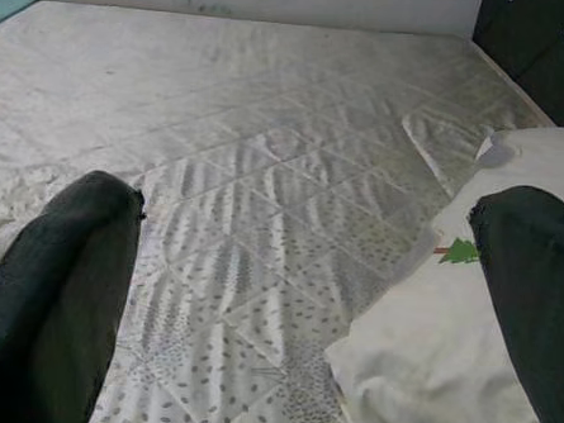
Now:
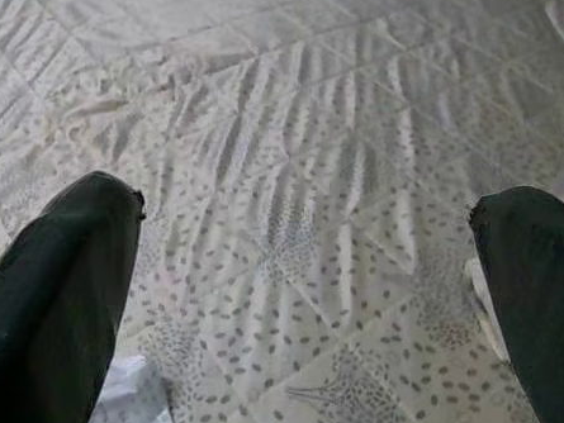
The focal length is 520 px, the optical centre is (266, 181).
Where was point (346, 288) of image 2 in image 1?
[216, 385]
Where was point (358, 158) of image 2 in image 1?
[232, 261]
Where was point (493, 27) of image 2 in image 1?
[357, 139]
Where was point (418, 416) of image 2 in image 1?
out of view
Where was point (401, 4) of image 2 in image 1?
[278, 122]
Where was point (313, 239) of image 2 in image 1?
[186, 341]
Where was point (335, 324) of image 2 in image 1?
[203, 422]
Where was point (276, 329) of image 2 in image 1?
out of view
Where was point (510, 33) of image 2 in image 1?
[371, 144]
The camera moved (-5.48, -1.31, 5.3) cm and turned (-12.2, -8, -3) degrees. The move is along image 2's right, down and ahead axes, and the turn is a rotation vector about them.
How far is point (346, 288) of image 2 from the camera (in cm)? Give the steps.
In image 1: (216, 385)
Lens distortion: small
Without the rotation = (216, 385) rotated by (12.2, 8, 3) degrees = (283, 264)
Disparity in x = 283 - 346 = -63 px
Pixels from centre = 283 - 266 = 17 px
Depth = (focal length × move right - pixels from centre × move ahead) / disparity = (520 × (-5.48) - 17 × 5.3) / (-63) = (-2849.6 - 90.1) / (-63) = -2939.7 / (-63) = 46.7 cm
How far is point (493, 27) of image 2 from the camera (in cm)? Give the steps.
In image 1: (357, 139)
Lens distortion: small
Without the rotation = (357, 139) rotated by (12.2, 8, 3) degrees = (445, 27)
Disparity in x = 445 - 493 = -48 px
Pixels from centre = 445 - 266 = 179 px
Depth = (focal length × move right - pixels from centre × move ahead) / disparity = (520 × (-5.48) - 179 × 5.3) / (-48) = (-2849.6 - 948.7) / (-48) = -3798.3 / (-48) = 79.1 cm
